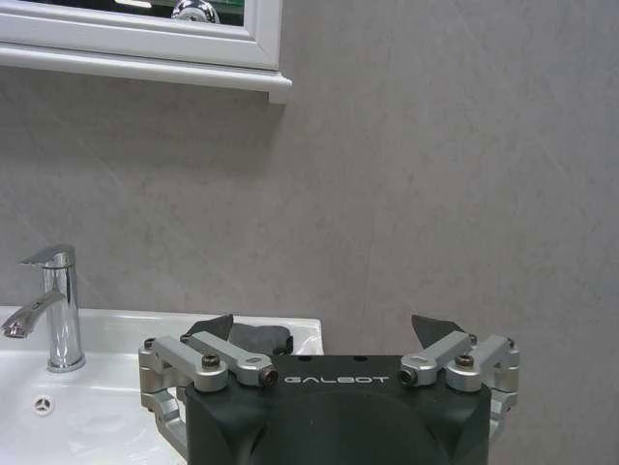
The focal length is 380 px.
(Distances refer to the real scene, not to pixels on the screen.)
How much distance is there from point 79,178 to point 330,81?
43.0 cm

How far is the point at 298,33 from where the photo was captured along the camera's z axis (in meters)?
0.587

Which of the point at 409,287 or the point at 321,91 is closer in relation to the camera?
the point at 321,91

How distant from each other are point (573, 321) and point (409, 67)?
22.38 inches

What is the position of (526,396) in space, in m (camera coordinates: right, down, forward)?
(0.446, 0.321, 0.743)

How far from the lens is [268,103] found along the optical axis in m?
0.602

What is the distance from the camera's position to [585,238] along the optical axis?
68.4cm

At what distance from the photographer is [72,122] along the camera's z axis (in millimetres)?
581

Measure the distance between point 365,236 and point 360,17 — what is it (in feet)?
1.159

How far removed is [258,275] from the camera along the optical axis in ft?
2.142

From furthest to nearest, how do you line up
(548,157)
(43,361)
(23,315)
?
1. (548,157)
2. (43,361)
3. (23,315)

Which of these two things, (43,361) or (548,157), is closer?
(43,361)

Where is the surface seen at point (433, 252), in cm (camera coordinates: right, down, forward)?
(23.2, 3.0, 67.1)

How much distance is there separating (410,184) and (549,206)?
0.861ft

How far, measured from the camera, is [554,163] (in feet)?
2.147

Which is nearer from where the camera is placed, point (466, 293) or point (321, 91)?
point (321, 91)

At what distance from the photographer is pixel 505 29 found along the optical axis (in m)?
0.608

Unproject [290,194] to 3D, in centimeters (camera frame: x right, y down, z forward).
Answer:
(-2.2, -7.0, 63.2)

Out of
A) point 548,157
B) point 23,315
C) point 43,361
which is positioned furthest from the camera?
point 548,157

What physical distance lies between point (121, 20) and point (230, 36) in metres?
0.136

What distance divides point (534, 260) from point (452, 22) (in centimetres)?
43.9

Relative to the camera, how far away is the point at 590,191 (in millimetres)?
668

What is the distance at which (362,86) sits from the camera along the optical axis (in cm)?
60.9
